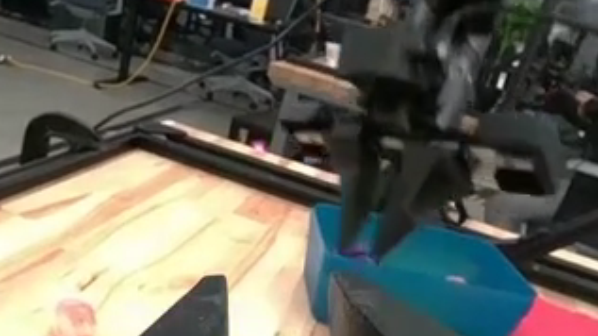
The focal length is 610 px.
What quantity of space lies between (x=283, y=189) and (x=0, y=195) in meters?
0.364

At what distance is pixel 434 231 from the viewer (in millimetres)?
656

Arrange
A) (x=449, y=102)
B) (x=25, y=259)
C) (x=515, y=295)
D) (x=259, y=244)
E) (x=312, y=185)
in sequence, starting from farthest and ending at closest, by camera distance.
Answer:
(x=312, y=185) > (x=259, y=244) > (x=515, y=295) > (x=25, y=259) > (x=449, y=102)

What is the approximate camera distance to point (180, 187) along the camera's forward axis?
736 millimetres

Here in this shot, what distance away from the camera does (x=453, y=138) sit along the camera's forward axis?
398mm

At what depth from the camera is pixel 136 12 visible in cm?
435.9

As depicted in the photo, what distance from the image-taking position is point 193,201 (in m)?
0.708

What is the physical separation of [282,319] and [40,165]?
1.074 ft

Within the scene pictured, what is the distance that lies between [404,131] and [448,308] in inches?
7.48

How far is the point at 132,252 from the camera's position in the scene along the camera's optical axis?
1.780 ft

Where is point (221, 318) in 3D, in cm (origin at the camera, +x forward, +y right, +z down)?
(8.5, -1.1, 2.1)

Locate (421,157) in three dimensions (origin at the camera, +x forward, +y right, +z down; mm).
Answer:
(400, 76, -6)

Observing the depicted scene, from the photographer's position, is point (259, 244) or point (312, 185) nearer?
point (259, 244)

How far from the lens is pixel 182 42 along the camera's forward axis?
4407 mm

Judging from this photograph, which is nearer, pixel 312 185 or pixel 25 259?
pixel 25 259

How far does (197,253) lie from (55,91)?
387.1 centimetres

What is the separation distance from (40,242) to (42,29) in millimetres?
4872

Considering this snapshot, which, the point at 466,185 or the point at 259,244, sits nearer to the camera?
the point at 466,185

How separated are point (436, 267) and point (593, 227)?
0.207m

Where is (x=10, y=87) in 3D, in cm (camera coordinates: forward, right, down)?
(384.4, -190.8, -53.4)

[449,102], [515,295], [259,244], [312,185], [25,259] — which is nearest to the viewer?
[449,102]

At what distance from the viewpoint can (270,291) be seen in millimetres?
550

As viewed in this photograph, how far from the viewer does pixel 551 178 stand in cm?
38.2
